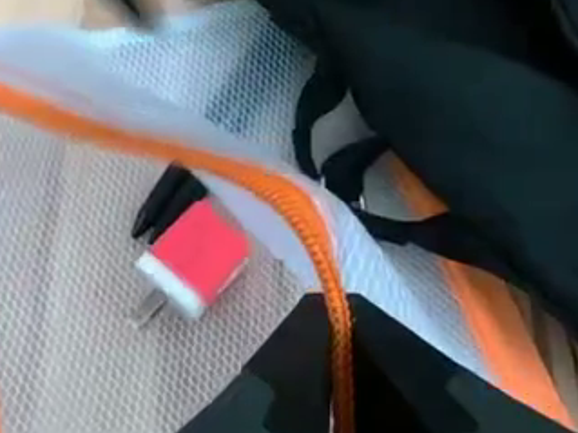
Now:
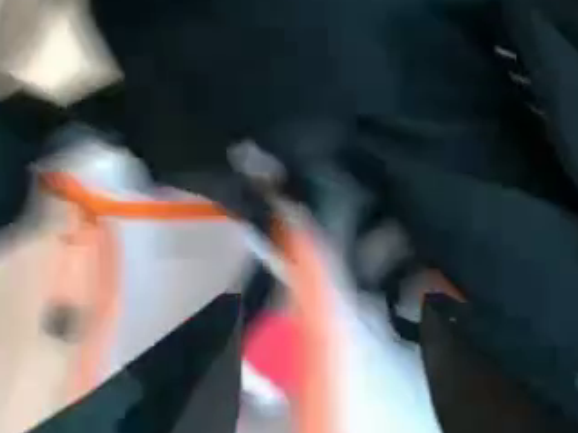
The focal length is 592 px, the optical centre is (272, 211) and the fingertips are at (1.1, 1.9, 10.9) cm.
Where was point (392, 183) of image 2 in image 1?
[340, 43]
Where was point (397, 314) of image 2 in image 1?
[364, 209]
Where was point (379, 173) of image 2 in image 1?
[321, 28]
